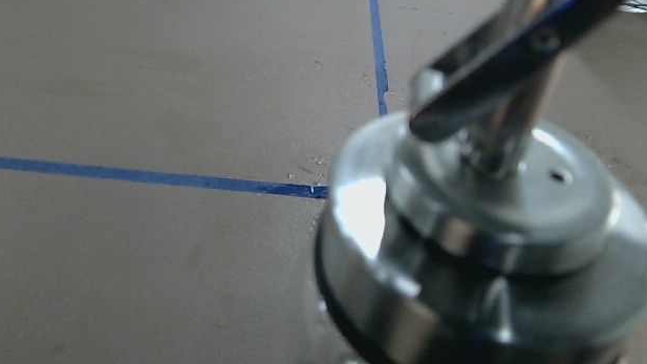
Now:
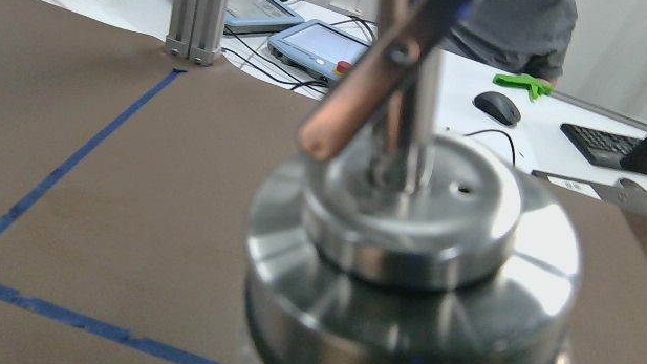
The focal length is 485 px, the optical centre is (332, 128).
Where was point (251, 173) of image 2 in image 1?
[120, 23]
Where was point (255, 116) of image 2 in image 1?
out of view
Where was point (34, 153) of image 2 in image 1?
out of view
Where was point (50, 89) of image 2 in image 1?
out of view
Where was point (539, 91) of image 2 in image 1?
out of view
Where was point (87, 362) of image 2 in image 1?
out of view
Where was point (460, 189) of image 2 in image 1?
moved
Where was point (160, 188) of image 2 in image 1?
[13, 46]
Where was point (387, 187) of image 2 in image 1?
moved
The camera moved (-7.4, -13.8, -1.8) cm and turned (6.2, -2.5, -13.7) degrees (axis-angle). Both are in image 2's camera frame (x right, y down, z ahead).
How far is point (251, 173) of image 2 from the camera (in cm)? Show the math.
Same point in image 1: (120, 23)
Lens distortion: small
Corrected for the turn = (120, 23) rotated by (-6.2, 2.5, 13.7) degrees = (172, 35)
Disparity in y = 35 − 173 = -138 px
Pixels from centre = 35 − 128 = -93 px
Depth = (focal length × move down − pixels from centre × move ahead) ÷ disparity = (485 × (-13.8) − (-93) × (-1.8)) ÷ (-138) = (-6693 − 167.4) ÷ (-138) = -6860.4 ÷ (-138) = 49.7 cm
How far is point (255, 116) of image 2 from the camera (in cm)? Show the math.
Same point in image 1: out of view, so can't triangulate
Estimated depth ≈ 58.4 cm
